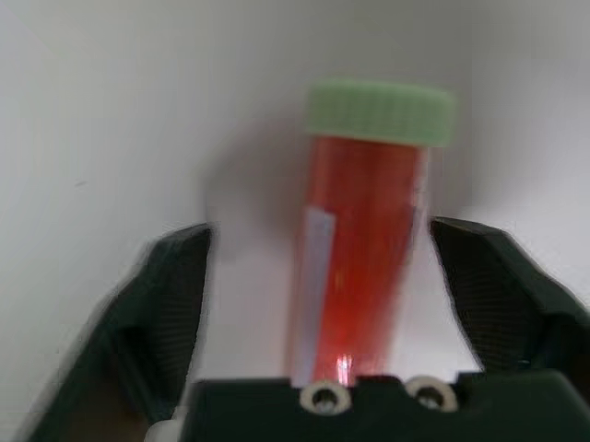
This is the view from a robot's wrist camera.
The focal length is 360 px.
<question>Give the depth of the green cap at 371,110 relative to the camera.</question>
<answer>Approx. 3in.</answer>
